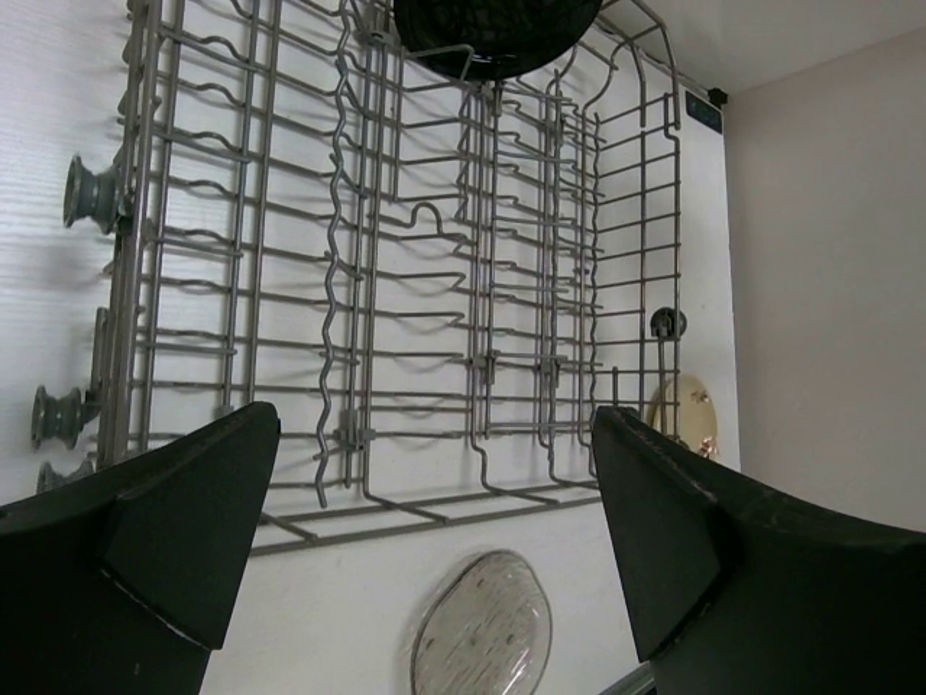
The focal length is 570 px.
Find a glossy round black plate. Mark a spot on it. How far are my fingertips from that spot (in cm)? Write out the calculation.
Where the fingertips would meet: at (431, 417), depth ≈ 14.9 cm
Glossy round black plate: at (515, 36), depth ≈ 42.4 cm
Forward = object depth - fingertip depth = 42.4 - 14.9 = 27.5 cm
Right of the fingertips ≈ 5.3 cm
Down from the fingertips ≈ -25.4 cm
Straight-line distance = sqrt(forward^2 + right^2 + down^2) = sqrt(27.5^2 + 5.3^2 + (-25.4)^2) = 37.8 cm
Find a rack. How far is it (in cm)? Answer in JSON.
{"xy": [381, 246], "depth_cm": 41.6}
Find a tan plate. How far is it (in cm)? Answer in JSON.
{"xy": [696, 404], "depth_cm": 71.0}
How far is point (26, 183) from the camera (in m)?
0.281
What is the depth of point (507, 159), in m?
0.503
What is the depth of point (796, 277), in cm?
79.1
